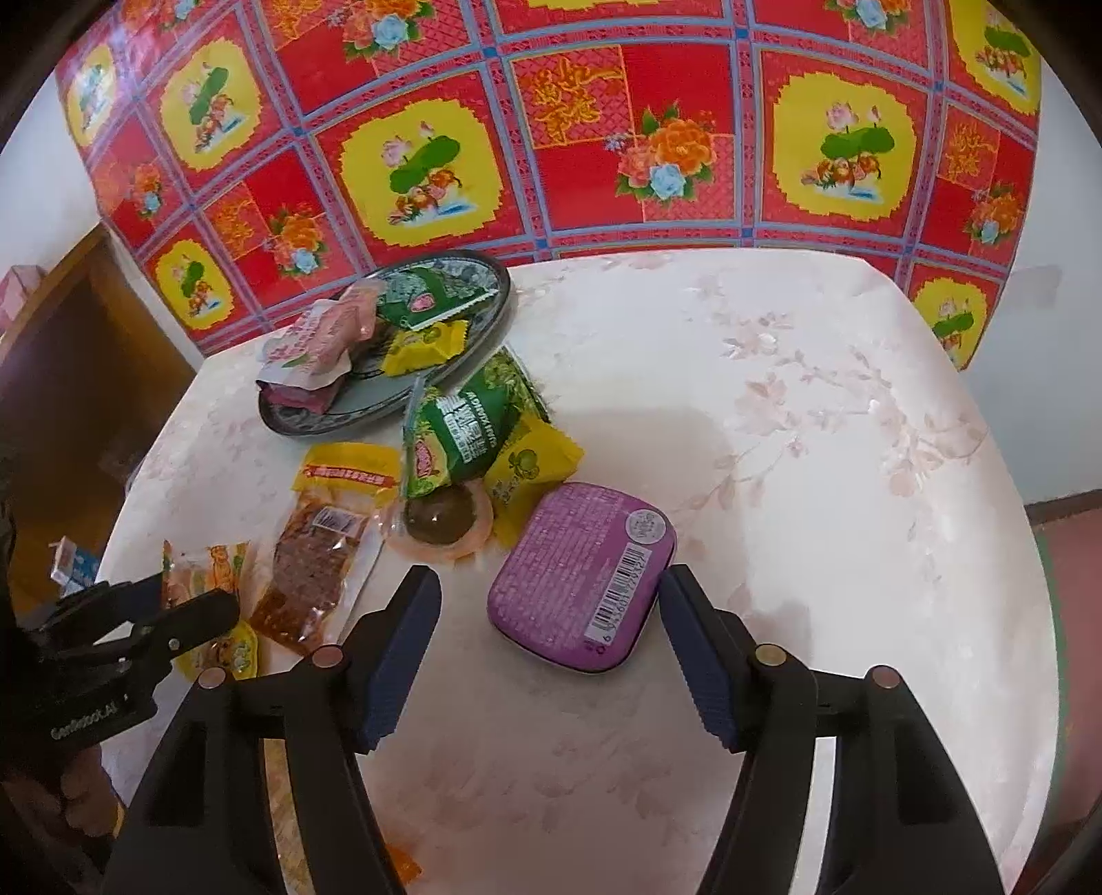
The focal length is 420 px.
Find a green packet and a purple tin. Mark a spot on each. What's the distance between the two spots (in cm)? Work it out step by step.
Green packet: at (456, 433), depth ≈ 14.6 cm
Purple tin: at (572, 595), depth ≈ 11.8 cm
Offset across the image ≈ 6.3 cm
Depth offset = 14.6 − 11.8 = 2.8 cm
Straight-line distance = √(offset across the image² + depth offset²) = √(6.3² + 2.8²) = 6.9 cm
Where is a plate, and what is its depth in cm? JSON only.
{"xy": [369, 396], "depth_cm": 21.3}
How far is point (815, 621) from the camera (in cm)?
10.9
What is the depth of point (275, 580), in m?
0.15
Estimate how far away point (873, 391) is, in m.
0.15
